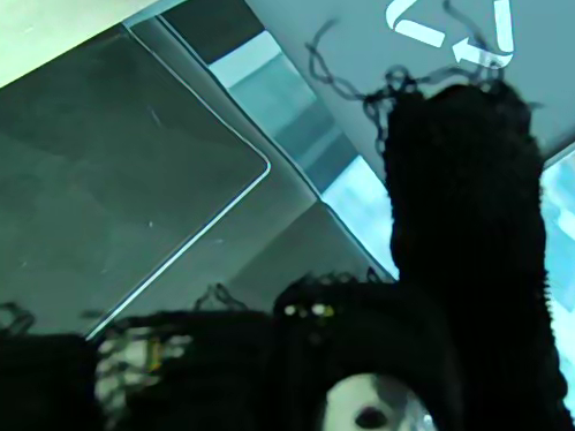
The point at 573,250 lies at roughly 687mm from the camera.
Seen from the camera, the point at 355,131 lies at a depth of 399mm.
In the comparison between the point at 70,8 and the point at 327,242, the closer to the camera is the point at 70,8.
